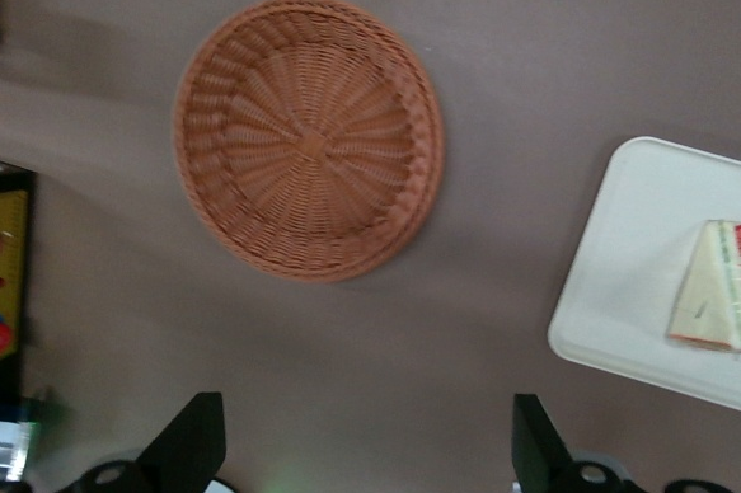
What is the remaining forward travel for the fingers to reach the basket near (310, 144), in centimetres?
41.2
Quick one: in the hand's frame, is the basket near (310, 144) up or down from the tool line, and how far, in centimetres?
9.6 up
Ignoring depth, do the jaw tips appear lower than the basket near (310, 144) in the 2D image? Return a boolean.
true
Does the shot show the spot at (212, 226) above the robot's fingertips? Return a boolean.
true
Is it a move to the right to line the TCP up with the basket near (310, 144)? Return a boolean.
false
